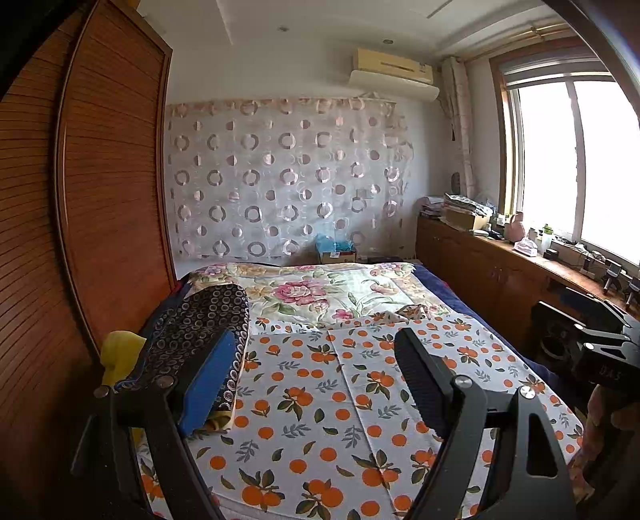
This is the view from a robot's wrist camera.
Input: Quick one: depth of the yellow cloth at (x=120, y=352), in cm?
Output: 42.2 cm
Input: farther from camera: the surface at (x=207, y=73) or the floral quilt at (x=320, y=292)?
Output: the surface at (x=207, y=73)
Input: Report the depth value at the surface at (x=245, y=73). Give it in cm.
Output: 162.1 cm
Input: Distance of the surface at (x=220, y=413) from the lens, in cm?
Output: 26.2 cm
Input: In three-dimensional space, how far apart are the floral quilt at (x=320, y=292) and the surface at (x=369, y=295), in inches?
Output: 9.5 in
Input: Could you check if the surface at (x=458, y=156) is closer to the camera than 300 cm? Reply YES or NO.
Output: YES
